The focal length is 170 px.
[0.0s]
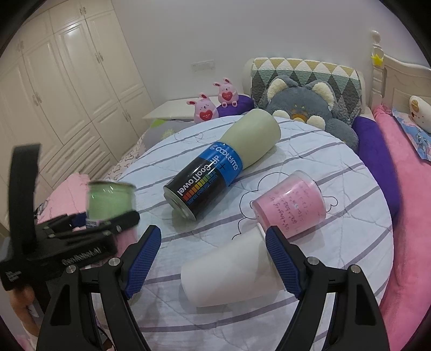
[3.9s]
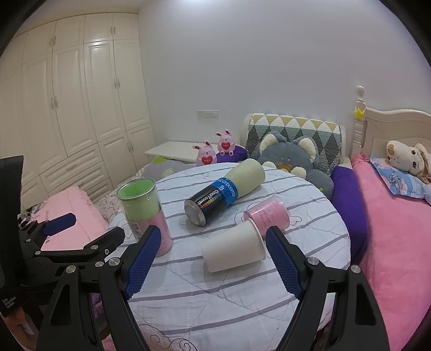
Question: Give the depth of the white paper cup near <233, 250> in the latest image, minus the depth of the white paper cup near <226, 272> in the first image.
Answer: 9.8 centimetres

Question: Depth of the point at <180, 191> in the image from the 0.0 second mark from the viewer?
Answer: 20.0 centimetres

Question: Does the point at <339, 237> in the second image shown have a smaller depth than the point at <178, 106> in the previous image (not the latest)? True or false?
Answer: true

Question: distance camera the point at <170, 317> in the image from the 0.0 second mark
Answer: 14.3 centimetres

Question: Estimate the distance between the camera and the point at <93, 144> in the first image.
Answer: 139.7 centimetres

